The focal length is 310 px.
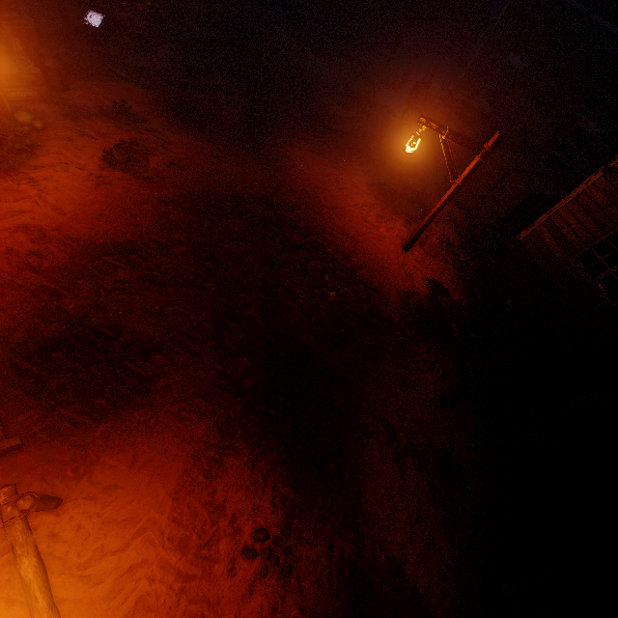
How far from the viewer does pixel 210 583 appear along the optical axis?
3.94 metres

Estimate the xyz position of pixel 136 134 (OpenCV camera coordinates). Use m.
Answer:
(-4.32, -4.37, 7.74)

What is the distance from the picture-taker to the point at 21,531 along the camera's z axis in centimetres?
306

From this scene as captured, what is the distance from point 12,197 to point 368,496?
8.42 meters

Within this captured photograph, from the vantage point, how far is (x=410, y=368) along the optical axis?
668cm

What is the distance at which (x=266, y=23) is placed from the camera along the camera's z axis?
14227 millimetres

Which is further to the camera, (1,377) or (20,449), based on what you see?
(1,377)

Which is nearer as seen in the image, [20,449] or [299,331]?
[20,449]

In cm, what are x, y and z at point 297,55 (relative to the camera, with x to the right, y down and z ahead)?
(-48, -1106, 1348)

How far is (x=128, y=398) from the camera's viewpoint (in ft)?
15.5

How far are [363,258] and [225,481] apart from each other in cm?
584

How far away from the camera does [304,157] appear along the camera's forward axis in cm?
957

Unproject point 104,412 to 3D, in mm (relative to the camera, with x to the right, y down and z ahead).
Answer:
(-3003, 1526, 4543)

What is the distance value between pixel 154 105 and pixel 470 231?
995cm

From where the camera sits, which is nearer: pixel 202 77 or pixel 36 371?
pixel 36 371

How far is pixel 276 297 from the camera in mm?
6523

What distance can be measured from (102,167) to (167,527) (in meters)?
7.21

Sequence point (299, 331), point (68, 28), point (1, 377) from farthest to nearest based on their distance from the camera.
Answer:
point (68, 28) → point (299, 331) → point (1, 377)

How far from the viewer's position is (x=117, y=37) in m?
9.76

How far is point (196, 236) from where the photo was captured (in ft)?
22.1

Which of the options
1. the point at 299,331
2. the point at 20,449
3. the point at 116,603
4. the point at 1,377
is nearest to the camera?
the point at 116,603

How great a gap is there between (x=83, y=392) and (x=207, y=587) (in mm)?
3151

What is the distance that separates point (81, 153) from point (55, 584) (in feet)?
25.4
